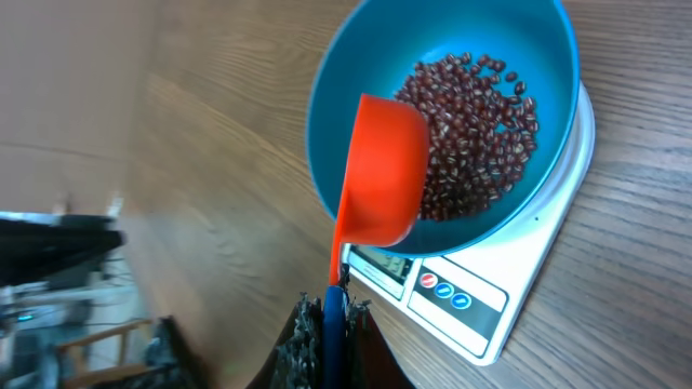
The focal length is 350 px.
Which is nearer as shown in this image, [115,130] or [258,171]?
[258,171]

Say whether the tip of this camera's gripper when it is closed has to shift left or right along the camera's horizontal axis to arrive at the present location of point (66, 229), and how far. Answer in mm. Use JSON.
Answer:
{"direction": "left", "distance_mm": 171}

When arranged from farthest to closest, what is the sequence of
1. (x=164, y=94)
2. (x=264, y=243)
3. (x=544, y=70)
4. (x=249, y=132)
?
1. (x=164, y=94)
2. (x=249, y=132)
3. (x=264, y=243)
4. (x=544, y=70)

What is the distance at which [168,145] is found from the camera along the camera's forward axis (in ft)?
2.255

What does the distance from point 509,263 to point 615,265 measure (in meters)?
0.059

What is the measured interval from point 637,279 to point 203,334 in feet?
1.744

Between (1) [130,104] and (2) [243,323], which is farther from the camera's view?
(1) [130,104]

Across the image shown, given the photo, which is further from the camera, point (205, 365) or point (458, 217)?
point (205, 365)

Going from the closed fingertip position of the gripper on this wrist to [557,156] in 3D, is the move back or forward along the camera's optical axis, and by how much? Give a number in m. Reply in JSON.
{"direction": "forward", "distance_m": 0.049}

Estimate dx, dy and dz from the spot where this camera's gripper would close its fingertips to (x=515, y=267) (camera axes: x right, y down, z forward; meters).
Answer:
(0.112, 0.014, 0.132)

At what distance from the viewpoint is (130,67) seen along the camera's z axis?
0.784 metres

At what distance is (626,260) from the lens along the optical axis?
0.206 m

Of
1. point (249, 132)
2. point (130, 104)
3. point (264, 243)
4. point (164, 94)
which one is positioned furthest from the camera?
point (130, 104)

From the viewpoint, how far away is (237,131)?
514 mm

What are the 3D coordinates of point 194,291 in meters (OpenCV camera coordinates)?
(-0.241, 0.159, 0.564)

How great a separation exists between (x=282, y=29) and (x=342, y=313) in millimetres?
456

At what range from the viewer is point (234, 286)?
0.487 metres

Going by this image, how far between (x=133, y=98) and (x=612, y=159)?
91.3cm

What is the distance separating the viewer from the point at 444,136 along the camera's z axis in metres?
0.239

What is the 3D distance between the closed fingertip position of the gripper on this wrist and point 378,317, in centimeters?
24.2

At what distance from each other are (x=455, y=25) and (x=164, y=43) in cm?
72.2

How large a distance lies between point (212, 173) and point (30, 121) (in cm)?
46.9

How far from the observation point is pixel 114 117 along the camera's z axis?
806 mm

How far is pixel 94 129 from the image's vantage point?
78.9 centimetres

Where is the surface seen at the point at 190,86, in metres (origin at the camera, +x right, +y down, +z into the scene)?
(-0.279, -0.194, 0.639)

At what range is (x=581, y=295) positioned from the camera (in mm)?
220

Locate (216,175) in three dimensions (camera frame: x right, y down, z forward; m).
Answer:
(-0.196, -0.027, 0.543)
